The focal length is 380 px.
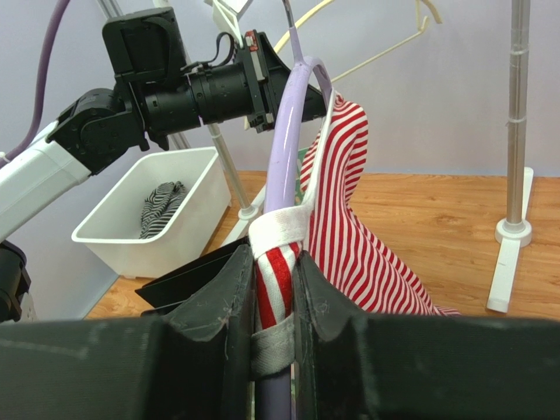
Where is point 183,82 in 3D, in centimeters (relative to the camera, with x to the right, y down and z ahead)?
(-9.7, -12.9, 37.7)

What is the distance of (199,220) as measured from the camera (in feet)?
2.93

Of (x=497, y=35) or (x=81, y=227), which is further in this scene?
(x=81, y=227)

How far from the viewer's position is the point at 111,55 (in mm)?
345

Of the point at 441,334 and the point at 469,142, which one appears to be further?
the point at 469,142

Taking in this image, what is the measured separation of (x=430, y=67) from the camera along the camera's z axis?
2.495 feet

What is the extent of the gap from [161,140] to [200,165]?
63.1 centimetres

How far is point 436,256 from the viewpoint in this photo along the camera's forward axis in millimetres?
733

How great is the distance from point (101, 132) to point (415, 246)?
2.045 feet

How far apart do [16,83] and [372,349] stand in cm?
99.6

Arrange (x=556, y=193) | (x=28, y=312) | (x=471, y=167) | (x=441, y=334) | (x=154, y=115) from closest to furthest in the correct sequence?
(x=441, y=334) → (x=154, y=115) → (x=28, y=312) → (x=556, y=193) → (x=471, y=167)

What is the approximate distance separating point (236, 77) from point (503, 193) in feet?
2.22

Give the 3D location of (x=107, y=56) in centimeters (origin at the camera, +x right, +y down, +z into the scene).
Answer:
(-45.6, -40.3, 97.7)

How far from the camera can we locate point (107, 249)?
0.83 metres

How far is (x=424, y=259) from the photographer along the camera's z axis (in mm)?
736

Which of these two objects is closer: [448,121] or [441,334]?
[441,334]

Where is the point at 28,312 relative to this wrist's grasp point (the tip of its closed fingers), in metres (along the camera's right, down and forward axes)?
(-0.326, 0.118, 0.333)

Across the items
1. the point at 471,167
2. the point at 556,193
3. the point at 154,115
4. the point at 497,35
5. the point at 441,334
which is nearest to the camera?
the point at 441,334

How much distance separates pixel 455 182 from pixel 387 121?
0.699 feet

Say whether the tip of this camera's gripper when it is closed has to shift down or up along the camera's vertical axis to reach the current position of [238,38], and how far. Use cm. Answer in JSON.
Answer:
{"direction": "up", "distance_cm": 19.3}

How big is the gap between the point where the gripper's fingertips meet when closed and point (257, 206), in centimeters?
83.5

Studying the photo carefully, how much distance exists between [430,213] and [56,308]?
903mm

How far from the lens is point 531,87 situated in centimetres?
71.0

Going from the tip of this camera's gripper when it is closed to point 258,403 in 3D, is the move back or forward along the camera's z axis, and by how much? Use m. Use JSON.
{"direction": "back", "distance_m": 0.044}

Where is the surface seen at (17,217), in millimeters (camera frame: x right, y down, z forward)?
(-279, 8, 393)

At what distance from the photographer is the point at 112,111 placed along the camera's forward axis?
0.36m

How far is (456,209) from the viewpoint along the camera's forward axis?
80.9cm
